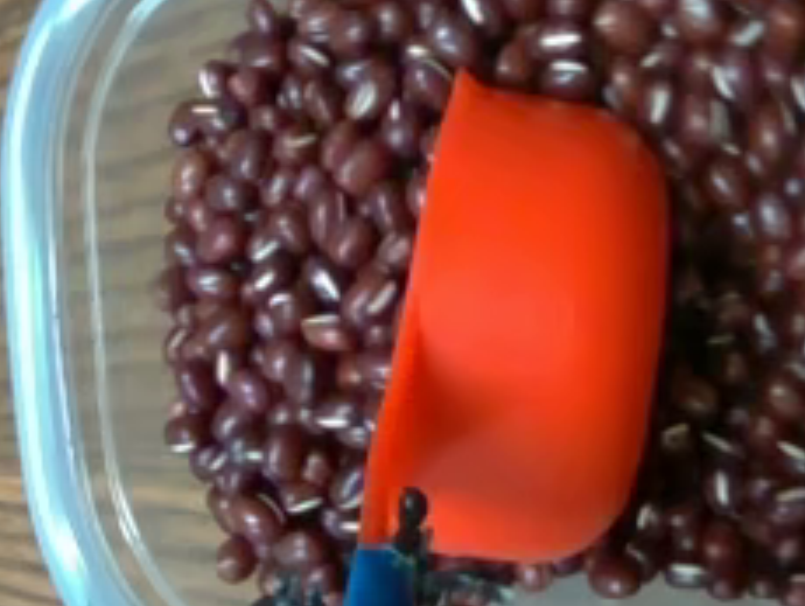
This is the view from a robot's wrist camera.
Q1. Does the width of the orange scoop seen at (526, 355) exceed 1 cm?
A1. yes

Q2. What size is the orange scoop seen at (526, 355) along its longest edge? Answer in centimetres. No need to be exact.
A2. 6

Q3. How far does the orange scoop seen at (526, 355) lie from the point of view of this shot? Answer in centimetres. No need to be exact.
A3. 13

